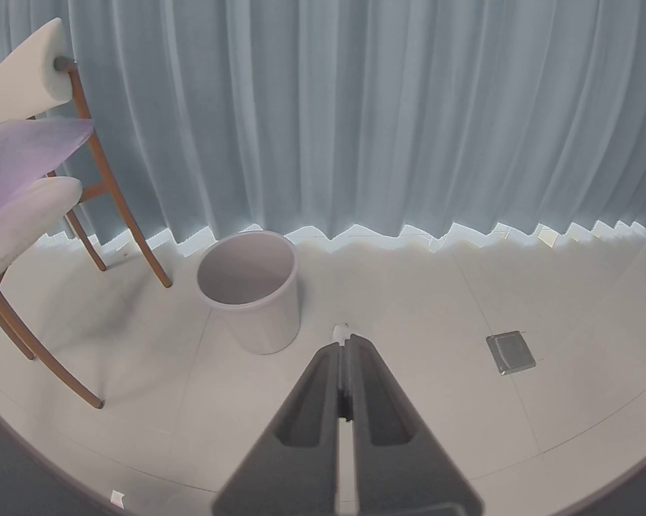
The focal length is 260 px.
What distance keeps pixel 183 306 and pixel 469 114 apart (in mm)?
953

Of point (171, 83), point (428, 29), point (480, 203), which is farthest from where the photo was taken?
point (480, 203)

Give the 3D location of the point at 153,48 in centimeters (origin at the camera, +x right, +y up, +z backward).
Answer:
(-48.2, 53.7, -49.0)

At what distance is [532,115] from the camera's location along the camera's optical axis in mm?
525

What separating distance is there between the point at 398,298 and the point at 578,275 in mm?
663

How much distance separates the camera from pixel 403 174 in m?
0.69

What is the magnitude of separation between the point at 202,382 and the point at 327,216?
0.57 m

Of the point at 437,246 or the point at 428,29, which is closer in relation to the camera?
the point at 428,29

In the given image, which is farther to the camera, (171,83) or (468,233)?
(468,233)

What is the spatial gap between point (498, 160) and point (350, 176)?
1.564 feet

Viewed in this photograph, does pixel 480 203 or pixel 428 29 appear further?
pixel 480 203

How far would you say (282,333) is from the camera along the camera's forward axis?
1.838ft

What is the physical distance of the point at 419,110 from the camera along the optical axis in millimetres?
569

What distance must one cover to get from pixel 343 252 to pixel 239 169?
428 mm

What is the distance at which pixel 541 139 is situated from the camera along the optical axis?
1.894 feet

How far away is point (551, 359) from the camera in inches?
19.22

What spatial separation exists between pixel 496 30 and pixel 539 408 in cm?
90.5

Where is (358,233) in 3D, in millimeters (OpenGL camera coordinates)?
(126, 85, -907)

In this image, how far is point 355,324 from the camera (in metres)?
0.65

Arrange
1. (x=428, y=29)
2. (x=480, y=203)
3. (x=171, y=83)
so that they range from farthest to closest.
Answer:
(x=480, y=203)
(x=171, y=83)
(x=428, y=29)

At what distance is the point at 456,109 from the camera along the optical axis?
56.4 cm

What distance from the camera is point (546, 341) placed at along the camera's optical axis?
20.63 inches

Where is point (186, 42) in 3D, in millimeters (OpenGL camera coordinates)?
(-356, 511, -464)
